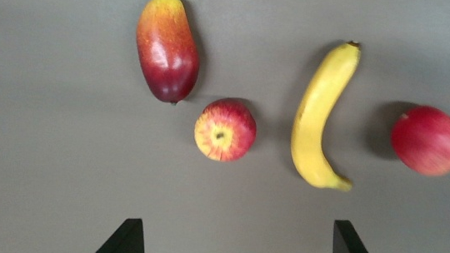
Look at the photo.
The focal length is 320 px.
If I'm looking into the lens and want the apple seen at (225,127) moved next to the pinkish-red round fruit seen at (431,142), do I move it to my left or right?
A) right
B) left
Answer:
B
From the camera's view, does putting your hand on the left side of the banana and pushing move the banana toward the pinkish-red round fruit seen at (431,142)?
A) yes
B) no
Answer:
A
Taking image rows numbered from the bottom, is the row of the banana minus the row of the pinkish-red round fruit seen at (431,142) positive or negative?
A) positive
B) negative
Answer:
A
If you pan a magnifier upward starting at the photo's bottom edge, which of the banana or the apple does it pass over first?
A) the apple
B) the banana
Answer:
A
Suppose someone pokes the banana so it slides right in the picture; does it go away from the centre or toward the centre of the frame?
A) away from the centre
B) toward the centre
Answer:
A
